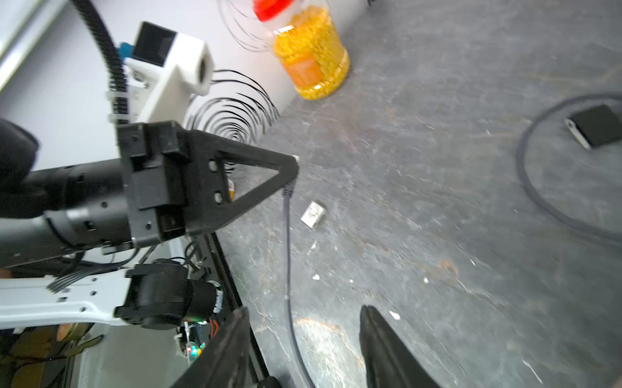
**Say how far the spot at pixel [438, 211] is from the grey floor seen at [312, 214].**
about 18.3 cm

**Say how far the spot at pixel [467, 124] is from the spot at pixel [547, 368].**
about 26.4 cm

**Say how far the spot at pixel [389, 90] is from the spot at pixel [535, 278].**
about 33.1 cm

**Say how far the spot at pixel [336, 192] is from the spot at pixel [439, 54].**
about 29.2 cm

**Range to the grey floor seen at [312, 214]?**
about 37.0 cm

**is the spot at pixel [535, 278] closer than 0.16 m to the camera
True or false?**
false

